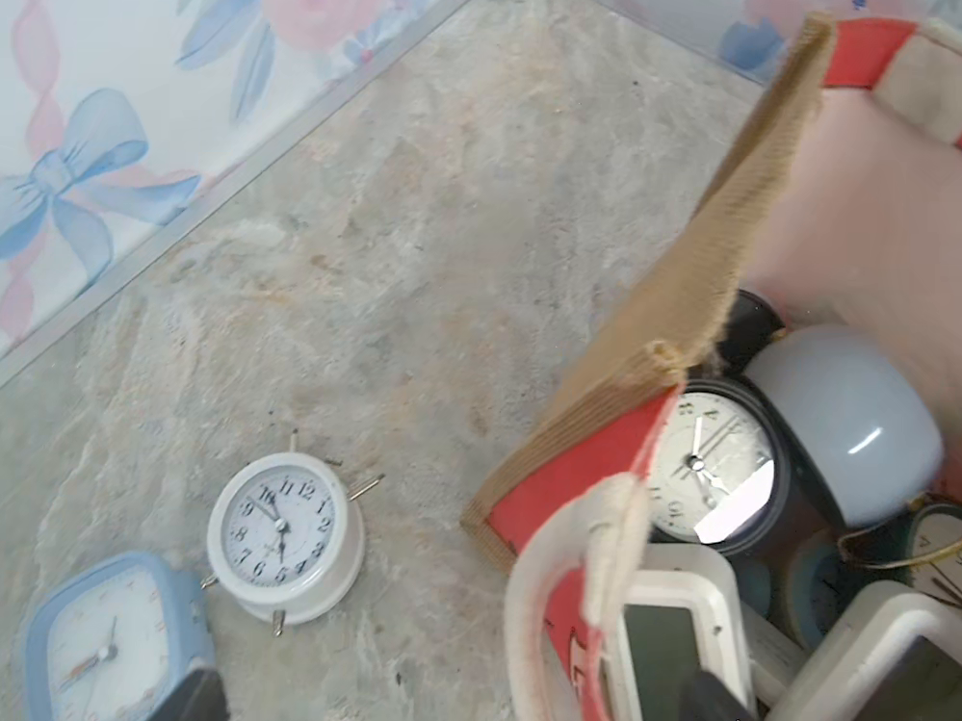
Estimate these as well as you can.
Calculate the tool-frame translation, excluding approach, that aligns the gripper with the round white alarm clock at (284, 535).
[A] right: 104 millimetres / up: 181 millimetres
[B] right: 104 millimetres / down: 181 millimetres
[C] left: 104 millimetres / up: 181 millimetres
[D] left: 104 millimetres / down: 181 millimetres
D
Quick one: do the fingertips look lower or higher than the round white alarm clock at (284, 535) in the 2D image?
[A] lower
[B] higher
A
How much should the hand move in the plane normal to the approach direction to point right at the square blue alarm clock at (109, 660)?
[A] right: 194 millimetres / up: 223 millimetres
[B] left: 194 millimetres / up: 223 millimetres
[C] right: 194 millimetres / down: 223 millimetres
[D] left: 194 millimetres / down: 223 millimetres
D
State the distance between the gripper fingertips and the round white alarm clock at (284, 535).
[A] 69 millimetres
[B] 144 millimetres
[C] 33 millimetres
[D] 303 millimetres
D
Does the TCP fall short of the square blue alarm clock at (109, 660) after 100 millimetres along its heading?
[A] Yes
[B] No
A
